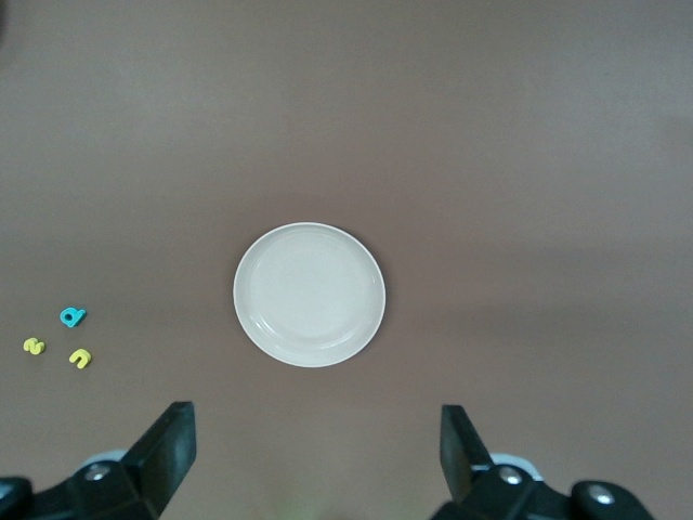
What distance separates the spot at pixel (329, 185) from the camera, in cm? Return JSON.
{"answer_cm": 53.4}

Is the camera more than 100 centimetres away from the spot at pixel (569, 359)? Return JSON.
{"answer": false}

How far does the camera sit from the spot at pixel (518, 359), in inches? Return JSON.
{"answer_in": 22.8}

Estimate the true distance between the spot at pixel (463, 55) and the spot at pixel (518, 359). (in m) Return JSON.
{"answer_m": 0.400}

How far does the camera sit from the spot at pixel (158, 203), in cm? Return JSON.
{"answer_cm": 55.0}

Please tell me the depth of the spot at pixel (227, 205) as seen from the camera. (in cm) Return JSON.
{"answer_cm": 54.7}

